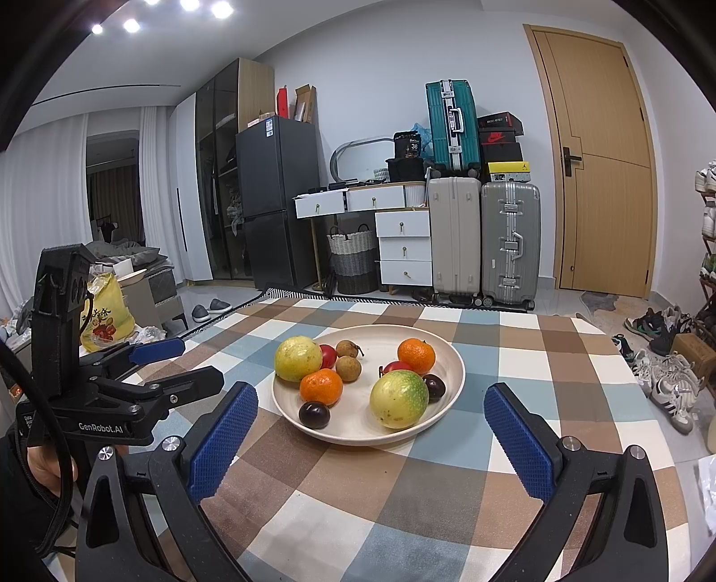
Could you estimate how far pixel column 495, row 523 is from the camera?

126 mm

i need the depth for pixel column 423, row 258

1657 mm

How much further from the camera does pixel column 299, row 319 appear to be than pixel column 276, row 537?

350 mm

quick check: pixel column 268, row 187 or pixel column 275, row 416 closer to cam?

pixel column 275, row 416

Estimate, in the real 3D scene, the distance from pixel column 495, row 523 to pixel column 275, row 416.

221 mm

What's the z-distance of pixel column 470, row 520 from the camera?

134 mm

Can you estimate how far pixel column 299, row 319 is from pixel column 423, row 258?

1305 mm

